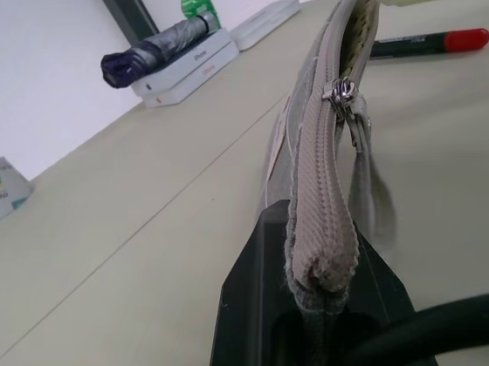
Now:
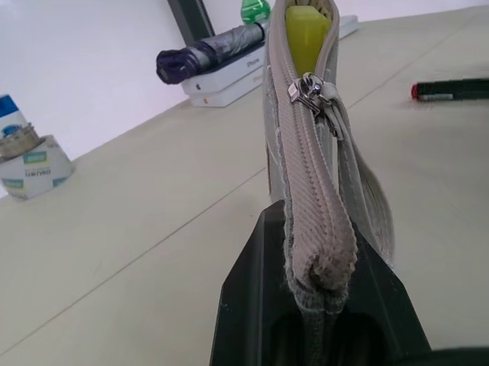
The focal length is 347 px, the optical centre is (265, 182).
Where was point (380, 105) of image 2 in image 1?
hidden
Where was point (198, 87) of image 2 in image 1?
[149, 87]
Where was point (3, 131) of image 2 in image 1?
out of view
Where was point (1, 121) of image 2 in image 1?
out of view
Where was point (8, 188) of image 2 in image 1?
out of view
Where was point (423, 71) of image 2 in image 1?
hidden
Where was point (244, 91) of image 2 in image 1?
[195, 86]
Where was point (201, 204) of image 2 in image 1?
[167, 201]
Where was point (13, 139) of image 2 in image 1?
out of view
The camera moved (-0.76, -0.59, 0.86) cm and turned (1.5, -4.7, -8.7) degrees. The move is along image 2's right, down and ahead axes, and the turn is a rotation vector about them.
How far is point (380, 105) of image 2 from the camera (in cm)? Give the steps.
In image 1: hidden, so can't triangulate
Estimated depth ≈ 36.3 cm
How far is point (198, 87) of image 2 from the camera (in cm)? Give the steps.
In image 1: (149, 87)
Lens distortion: small
Corrected for the turn = (149, 87) rotated by (-1.5, 4.7, 8.7) degrees = (195, 85)
Disparity in x = 195 - 198 = -3 px, too small to triangulate
Estimated depth ≈ 54.8 cm
